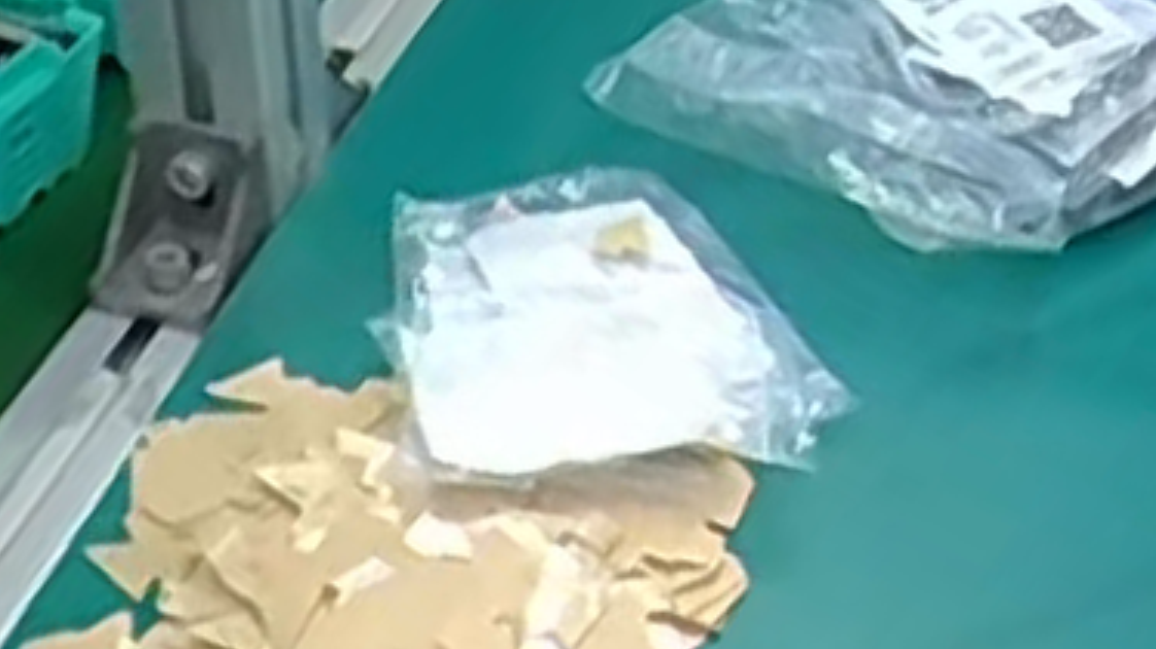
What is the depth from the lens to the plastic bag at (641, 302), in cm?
56.0
